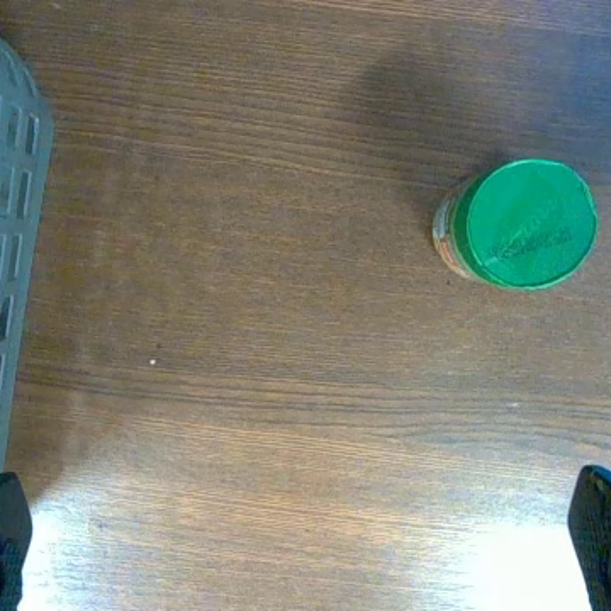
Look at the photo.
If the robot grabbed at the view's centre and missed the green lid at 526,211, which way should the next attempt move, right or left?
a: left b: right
b
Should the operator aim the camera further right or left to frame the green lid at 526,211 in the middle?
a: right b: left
a
